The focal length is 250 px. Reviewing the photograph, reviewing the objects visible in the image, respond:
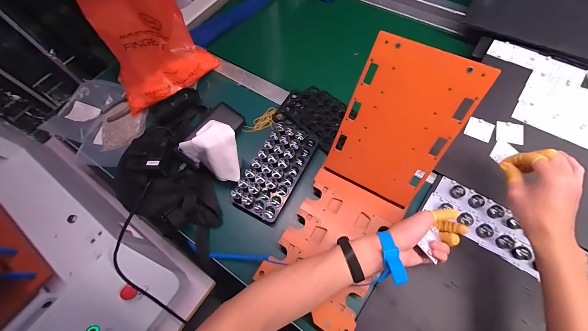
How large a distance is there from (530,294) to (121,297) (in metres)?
0.701

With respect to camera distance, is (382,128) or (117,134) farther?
(117,134)

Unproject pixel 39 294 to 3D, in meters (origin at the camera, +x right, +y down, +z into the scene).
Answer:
(-0.421, 0.213, 0.410)

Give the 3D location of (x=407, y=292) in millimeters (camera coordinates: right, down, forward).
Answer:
(185, 207, 404)

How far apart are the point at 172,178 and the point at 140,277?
0.662 feet

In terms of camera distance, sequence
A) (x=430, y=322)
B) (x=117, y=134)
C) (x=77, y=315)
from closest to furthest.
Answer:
1. (x=430, y=322)
2. (x=77, y=315)
3. (x=117, y=134)

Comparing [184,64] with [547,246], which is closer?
[547,246]

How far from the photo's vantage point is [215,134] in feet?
1.342

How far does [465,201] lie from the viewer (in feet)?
1.521

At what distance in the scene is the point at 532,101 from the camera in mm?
509

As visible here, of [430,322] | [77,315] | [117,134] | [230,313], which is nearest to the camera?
[230,313]

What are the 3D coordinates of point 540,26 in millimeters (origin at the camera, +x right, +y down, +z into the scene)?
(589, -332, 591)

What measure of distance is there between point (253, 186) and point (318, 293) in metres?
0.217

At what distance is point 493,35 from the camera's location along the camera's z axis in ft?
1.909

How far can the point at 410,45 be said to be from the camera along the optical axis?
0.339 metres

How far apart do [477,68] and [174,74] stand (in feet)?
1.851

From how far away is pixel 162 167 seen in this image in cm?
48.4

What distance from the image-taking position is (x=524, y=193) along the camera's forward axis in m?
0.356

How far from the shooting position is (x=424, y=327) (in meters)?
0.386

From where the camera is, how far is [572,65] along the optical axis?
523mm

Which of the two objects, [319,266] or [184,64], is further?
[184,64]

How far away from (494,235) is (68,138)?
849mm

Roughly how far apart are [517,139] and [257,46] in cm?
107.7
